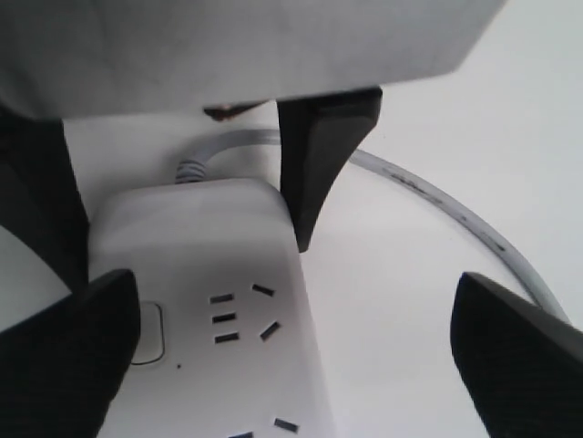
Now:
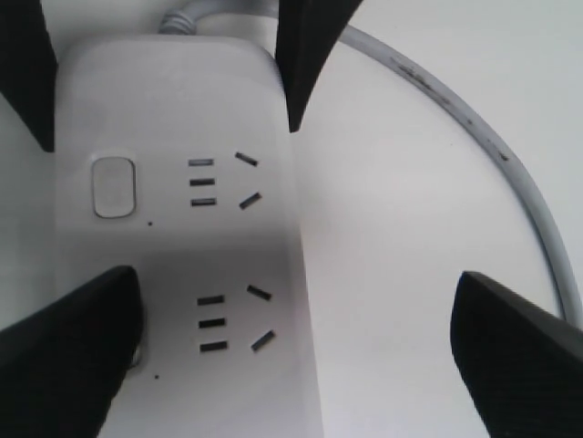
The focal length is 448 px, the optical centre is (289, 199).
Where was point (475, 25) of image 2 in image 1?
[454, 129]
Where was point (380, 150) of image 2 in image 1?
[385, 252]
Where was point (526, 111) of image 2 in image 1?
[514, 201]
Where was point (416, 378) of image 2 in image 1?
out of view
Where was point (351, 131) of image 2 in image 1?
[356, 238]
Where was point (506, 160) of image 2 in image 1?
[504, 250]
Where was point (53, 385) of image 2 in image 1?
on the gripper
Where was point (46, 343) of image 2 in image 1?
on the gripper
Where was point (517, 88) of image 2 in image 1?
[502, 180]
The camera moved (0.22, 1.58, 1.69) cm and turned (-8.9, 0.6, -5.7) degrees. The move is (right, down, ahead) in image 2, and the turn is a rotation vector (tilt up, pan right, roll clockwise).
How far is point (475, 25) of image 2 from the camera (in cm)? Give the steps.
In image 1: (454, 129)
Lens distortion: small
Without the rotation = (454, 129) rotated by (8.9, -0.6, 5.7) degrees = (464, 73)
Shift in y = 73 - 25 = 48 px
Pixels from centre = 73 - 199 = -126 px
Depth = (focal length * move down - pixels from centre * move ahead) / shift = (448 * 1.58 - (-126) * 1.69) / 48 = (707.84 - (-212.94)) / 48 = 920.78 / 48 = 19.2 cm
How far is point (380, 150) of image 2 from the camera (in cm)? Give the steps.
In image 1: (385, 252)
Lens distortion: small
Without the rotation = (385, 252) rotated by (8.9, -0.6, 5.7) degrees = (377, 191)
Shift in y = 191 - 150 = 41 px
Pixels from centre = 191 - 199 = -8 px
Depth = (focal length * move down - pixels from centre * move ahead) / shift = (448 * 1.58 - (-8) * 1.69) / 41 = (707.84 - (-13.52)) / 41 = 721.36 / 41 = 17.6 cm
